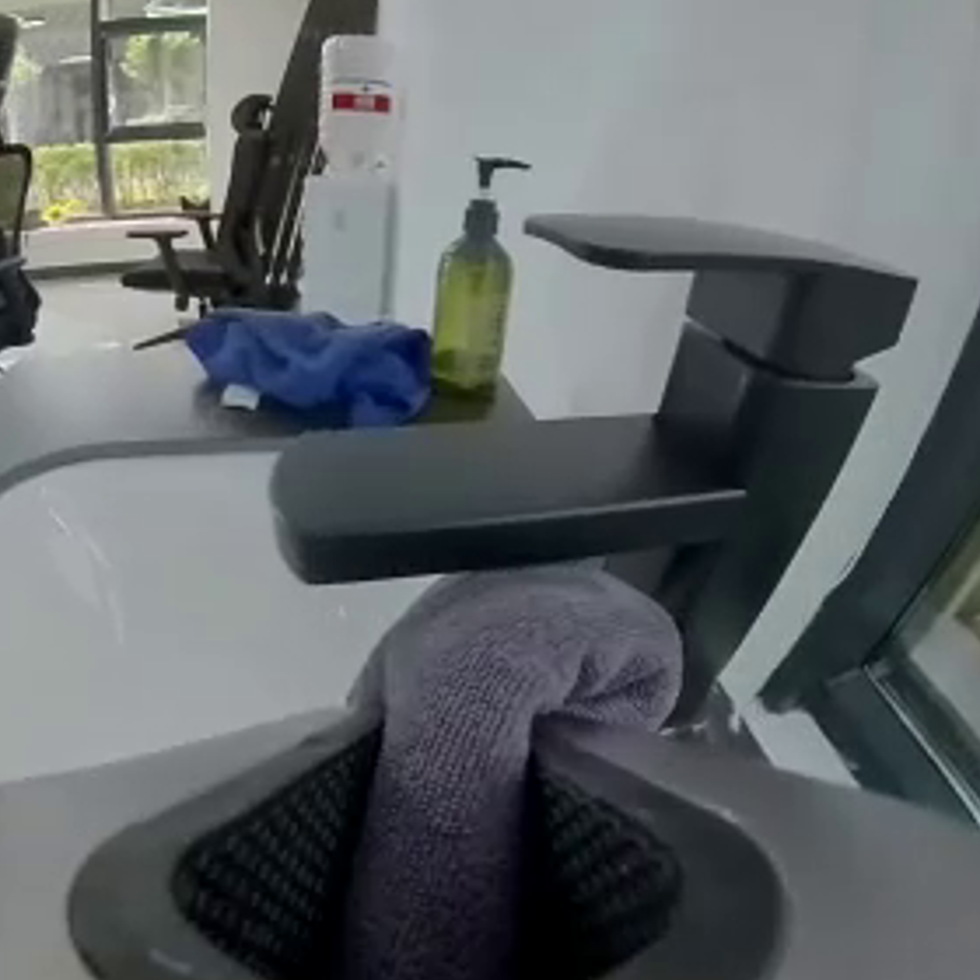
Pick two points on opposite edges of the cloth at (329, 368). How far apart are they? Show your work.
Real span ≈ 19.5 cm
Endpoints: (195, 354), (428, 380)
Span in pixels = √((428 - 195)² + (380 - 354)²) = 234 px
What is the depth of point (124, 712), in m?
0.193
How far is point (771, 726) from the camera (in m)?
0.511
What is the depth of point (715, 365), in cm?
12.1
